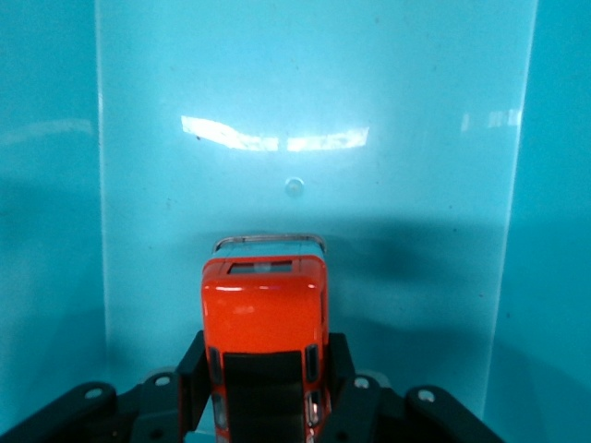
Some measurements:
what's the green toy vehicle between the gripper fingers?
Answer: the toy vehicle between the fingers is actually orange-red, not green.
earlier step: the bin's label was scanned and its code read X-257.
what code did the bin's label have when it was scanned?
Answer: the bin's label code was X-257.
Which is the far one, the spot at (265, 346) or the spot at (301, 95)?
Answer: the spot at (301, 95)
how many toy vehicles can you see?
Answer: there's one toy vehicle.
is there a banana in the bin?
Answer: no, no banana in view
